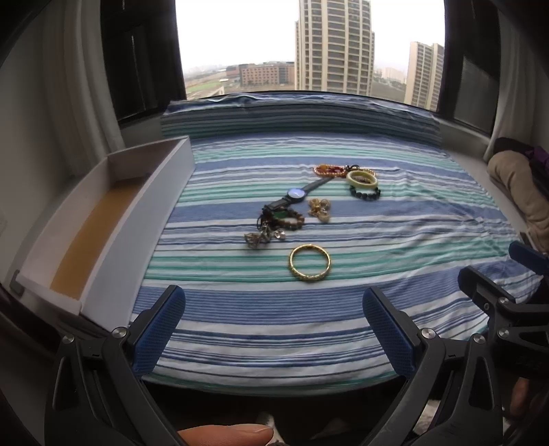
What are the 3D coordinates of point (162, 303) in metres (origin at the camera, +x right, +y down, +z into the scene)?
(-0.054, 0.038, 0.088)

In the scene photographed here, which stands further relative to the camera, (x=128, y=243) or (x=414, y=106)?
(x=414, y=106)

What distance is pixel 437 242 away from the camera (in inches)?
13.01

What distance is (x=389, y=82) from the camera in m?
0.721

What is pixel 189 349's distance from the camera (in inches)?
8.93

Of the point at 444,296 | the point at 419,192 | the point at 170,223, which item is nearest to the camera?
the point at 444,296

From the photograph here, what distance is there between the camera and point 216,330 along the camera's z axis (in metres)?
0.248

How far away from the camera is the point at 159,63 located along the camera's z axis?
24.24 inches

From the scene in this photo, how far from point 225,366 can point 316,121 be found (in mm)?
782

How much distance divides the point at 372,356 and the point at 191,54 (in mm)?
1121

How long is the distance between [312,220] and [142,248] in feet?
1.030

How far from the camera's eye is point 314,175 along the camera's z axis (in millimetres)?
505

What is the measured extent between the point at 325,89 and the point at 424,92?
570 mm

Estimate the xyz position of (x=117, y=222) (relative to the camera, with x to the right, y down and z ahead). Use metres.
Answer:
(-0.375, -0.009, 0.407)

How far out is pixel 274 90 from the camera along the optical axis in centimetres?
75.5

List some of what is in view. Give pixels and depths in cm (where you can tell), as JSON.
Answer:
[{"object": "gold bangle", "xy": [309, 263]}, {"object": "dark bead bracelet", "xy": [364, 195]}, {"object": "wristwatch", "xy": [295, 194], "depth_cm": 43.8}, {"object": "wooden bead bracelet", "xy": [286, 219]}, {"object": "long white box", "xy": [102, 219], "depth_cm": 41.7}, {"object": "striped cloth", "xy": [343, 302], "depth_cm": 27.2}]

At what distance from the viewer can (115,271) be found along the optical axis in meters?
0.237

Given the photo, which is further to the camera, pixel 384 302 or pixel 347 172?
pixel 347 172
